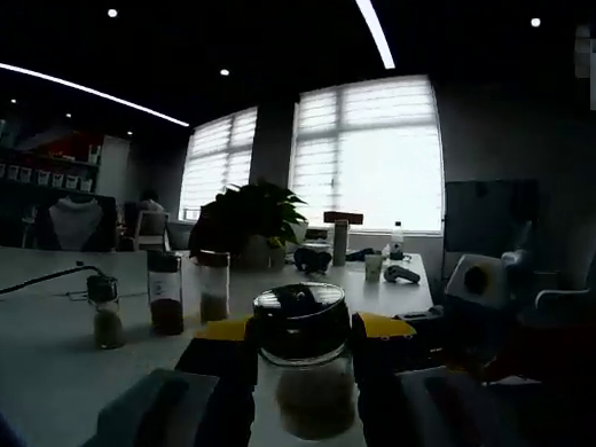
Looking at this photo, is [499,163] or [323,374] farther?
[499,163]

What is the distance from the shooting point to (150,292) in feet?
0.97

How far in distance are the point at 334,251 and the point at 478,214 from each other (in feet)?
4.46

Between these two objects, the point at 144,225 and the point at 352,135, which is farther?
the point at 352,135

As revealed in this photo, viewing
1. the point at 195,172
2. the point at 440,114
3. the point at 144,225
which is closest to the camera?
the point at 440,114

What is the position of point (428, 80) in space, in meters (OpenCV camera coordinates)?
(1.415, -1.544, 2.018)

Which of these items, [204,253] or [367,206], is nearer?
[204,253]

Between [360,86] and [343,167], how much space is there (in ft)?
3.39

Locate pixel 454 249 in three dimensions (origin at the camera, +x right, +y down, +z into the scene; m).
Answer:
(1.255, 0.225, 1.648)

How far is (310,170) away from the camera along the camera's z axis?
8.910 ft

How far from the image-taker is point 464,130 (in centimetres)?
180.5

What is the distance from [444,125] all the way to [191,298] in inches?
97.45

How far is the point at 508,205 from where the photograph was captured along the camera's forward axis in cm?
141.1

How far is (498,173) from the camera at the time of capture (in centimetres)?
162.8

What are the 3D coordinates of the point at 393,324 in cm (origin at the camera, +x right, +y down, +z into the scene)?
(3.8, 4.2, 8.6)

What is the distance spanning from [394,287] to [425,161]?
183.2 centimetres

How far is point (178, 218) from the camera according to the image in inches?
154.04

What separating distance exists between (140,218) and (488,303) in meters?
2.69

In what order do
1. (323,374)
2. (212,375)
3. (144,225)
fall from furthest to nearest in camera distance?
(144,225) → (323,374) → (212,375)

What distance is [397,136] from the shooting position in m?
2.21

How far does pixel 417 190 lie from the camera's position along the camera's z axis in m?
2.09

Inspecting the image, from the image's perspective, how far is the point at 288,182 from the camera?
109.89 inches

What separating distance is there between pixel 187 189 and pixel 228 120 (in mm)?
1399
